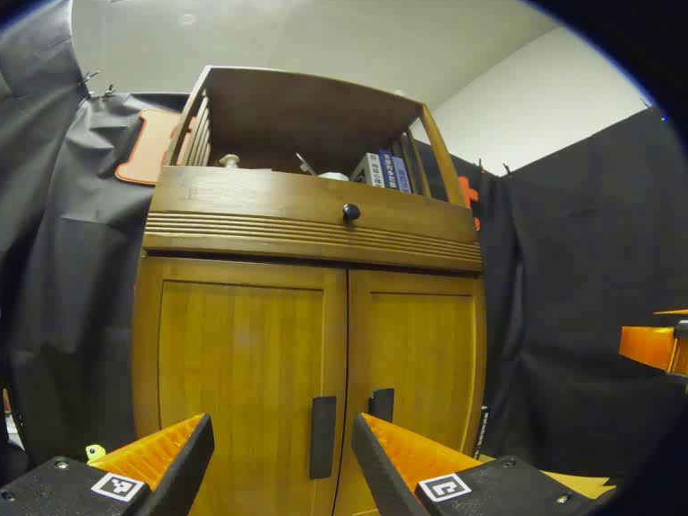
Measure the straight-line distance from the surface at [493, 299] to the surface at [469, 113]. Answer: The distance is about 166.7 cm.
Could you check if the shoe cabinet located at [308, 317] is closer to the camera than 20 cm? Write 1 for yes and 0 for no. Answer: 0
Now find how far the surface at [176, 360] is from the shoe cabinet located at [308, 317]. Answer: My estimate is 17.3 cm.
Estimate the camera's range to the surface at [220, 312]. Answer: Close to 31.0 cm.
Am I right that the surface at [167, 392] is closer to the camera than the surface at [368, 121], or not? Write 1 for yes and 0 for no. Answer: 1
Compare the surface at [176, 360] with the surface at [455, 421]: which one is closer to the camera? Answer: The surface at [176, 360] is nearer the lens.
